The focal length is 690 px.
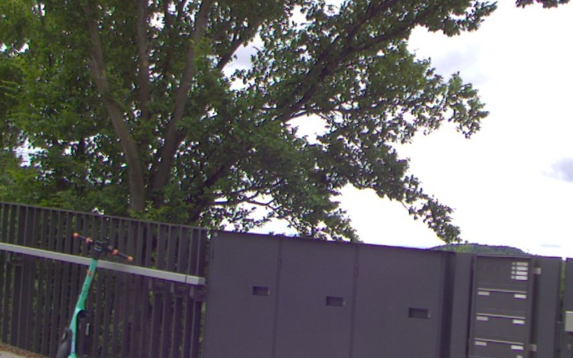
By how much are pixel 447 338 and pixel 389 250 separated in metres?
0.74

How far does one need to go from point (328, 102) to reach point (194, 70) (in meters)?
2.47

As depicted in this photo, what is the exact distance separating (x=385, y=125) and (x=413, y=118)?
1.51 ft

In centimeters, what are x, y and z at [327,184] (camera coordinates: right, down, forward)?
(65, 9, 1062)

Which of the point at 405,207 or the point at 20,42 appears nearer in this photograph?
the point at 405,207

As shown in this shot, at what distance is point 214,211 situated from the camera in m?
9.71

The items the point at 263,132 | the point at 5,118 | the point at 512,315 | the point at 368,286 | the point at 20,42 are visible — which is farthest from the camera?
the point at 20,42

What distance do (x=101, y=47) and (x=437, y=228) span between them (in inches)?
192

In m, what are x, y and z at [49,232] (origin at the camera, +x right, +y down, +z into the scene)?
(-2.77, 0.63, 8.46)

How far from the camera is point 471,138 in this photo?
9.68 m

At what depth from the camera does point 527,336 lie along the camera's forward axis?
432 centimetres

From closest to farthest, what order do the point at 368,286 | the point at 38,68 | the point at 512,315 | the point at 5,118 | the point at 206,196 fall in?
the point at 512,315 < the point at 368,286 < the point at 206,196 < the point at 38,68 < the point at 5,118

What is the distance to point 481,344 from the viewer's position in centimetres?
453

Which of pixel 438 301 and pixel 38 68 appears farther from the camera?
pixel 38 68

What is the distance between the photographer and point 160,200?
749 cm

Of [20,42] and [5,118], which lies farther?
[20,42]

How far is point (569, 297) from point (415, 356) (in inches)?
44.7

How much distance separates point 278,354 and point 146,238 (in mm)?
2579

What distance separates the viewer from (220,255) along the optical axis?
582 cm

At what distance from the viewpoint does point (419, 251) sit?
4822 mm

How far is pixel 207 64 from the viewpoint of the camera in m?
6.45

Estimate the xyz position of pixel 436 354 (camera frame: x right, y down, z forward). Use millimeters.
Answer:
(1049, 1167, 4634)

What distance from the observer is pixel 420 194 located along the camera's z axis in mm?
9097
